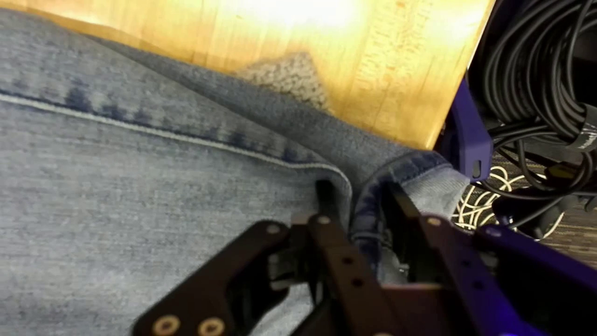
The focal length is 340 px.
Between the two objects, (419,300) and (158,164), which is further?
(158,164)

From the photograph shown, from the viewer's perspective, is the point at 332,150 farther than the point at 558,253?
Yes

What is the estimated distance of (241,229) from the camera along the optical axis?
17.2 cm

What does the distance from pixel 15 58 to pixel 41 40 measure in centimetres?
1.3

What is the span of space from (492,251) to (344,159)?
0.07 metres

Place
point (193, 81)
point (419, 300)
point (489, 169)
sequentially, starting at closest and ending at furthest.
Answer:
point (419, 300) < point (193, 81) < point (489, 169)

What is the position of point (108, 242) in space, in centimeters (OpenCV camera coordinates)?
(-9.3, 3.6, 16.7)

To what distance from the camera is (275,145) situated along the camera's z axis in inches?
6.39

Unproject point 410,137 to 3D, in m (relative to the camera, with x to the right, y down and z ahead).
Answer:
(0.058, -0.016, 0.180)

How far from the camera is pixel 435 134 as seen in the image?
181 millimetres

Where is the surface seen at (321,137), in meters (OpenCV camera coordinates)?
(0.011, -0.015, 0.166)

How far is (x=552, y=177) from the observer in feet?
1.10

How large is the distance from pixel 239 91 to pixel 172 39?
4.2 centimetres

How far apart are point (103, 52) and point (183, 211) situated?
80 mm

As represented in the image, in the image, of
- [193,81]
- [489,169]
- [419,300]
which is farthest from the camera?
[489,169]

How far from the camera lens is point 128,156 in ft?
0.52

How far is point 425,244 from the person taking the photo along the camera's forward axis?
11.5cm

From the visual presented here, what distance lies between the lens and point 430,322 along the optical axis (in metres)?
0.08

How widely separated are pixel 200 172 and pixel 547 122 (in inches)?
10.37

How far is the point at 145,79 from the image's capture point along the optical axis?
152 mm

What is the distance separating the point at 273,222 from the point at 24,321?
0.15 meters

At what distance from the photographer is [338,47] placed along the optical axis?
6.57 inches
